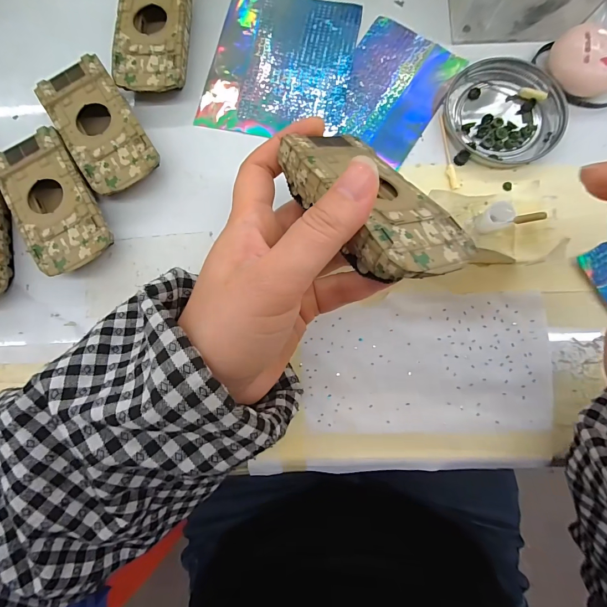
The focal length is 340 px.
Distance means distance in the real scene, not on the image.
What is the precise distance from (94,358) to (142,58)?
0.702 feet

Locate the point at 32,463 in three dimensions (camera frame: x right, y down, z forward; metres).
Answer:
(-0.112, 0.066, 0.136)

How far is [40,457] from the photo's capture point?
137 millimetres

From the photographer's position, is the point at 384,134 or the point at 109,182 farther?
the point at 384,134

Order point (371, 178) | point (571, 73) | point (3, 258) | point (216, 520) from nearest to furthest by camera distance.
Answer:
point (371, 178) < point (3, 258) < point (571, 73) < point (216, 520)

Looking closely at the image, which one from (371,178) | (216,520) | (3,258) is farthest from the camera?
(216,520)

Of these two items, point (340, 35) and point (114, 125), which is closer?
point (114, 125)

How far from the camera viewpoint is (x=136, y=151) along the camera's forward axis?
21.6cm

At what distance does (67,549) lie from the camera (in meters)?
0.153

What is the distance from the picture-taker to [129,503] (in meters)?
0.151

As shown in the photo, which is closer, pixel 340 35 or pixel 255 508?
pixel 340 35

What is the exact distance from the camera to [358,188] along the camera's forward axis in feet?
0.406

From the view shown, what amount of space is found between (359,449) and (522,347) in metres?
0.122

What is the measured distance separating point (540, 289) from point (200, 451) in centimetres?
23.0

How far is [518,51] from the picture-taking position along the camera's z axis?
0.251 metres

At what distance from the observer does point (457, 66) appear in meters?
0.250

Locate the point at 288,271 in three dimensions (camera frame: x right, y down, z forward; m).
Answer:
(-0.006, -0.012, 0.122)

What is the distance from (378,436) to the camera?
0.220m

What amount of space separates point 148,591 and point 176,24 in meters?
0.995

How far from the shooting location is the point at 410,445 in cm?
21.9

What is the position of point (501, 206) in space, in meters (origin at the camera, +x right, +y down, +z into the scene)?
(0.106, -0.053, 0.189)

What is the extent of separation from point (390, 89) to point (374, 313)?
0.164 meters

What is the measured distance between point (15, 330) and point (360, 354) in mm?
235
